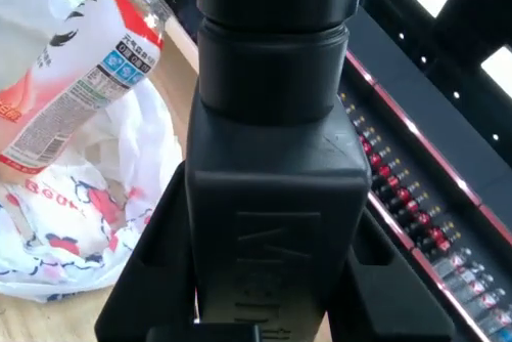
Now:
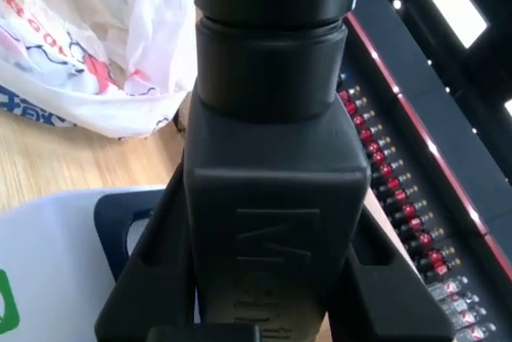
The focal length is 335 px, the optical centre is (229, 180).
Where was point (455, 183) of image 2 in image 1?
[442, 161]
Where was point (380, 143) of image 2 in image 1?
[365, 135]
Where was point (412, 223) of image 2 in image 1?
[409, 206]
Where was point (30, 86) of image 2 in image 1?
[68, 287]
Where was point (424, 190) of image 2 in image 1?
[415, 173]
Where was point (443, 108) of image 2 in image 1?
[416, 87]
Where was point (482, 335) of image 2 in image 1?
[494, 301]
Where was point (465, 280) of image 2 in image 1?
[469, 251]
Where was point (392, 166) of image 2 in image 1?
[381, 154]
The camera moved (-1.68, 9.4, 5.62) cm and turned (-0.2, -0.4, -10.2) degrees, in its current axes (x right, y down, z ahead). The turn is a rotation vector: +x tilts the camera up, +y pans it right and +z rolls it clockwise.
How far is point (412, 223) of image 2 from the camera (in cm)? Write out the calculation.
In image 1: (409, 206)
Lens distortion: small
With the camera's turn undone = (409, 206) rotated by (0.2, 0.4, 10.2) degrees = (405, 237)
Shift in y = 237 − 223 = 14 px
Pixels from centre = 237 − 180 = 57 px
Depth = (focal length × move down − pixels from centre × move ahead) / shift = (335 × 9.4 − 57 × 5.62) / 14 = (3149 − 320.34) / 14 = 2828.66 / 14 = 202.0 cm
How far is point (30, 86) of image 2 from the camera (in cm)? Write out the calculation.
In image 1: (68, 287)
Lens distortion: small
With the camera's turn undone = (68, 287) rotated by (0.2, 0.4, 10.2) degrees = (55, 256)
Shift in y = 256 − 86 = 170 px
Pixels from centre = 256 − 180 = 76 px
Depth = (focal length × move down − pixels from centre × move ahead) / shift = (335 × 9.4 − 76 × 5.62) / 170 = (3149 − 427.12) / 170 = 2721.88 / 170 = 16.0 cm
